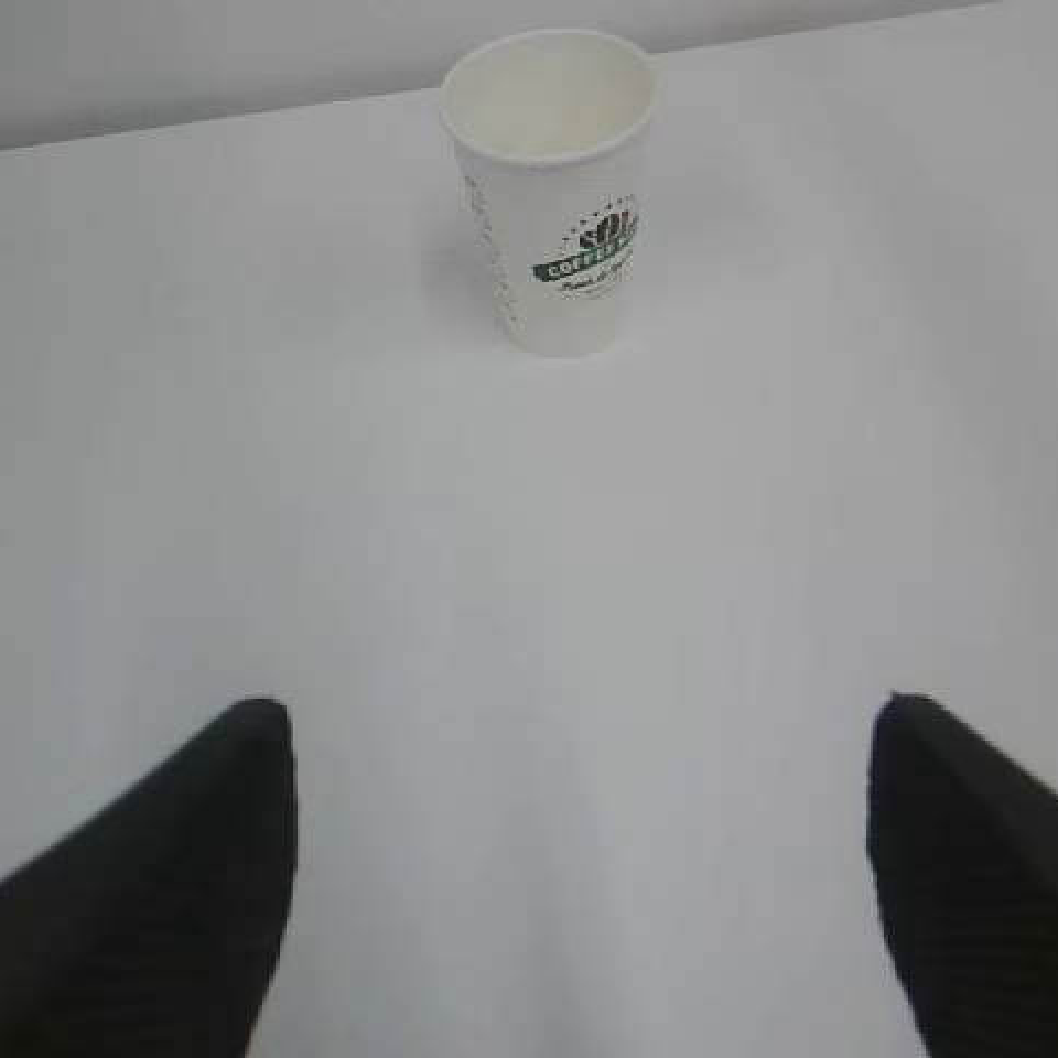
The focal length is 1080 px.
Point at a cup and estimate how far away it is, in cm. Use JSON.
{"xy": [552, 186], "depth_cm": 40.6}
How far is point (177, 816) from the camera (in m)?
0.092
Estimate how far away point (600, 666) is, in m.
0.397
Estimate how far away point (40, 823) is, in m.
0.371
